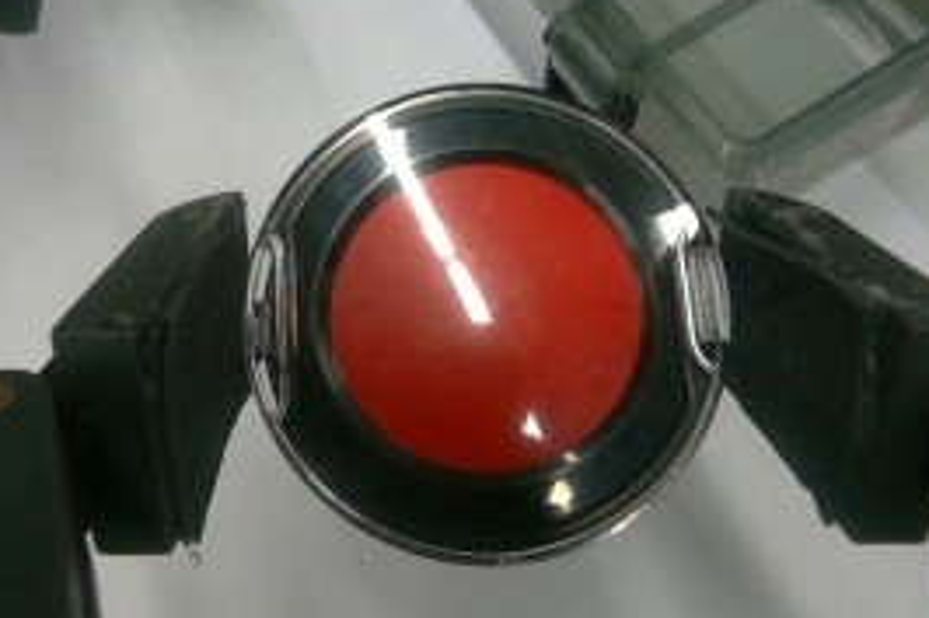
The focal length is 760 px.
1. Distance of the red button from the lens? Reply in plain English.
8.5 cm from the camera.
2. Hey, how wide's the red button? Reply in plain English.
I'd estimate 3.5 cm.
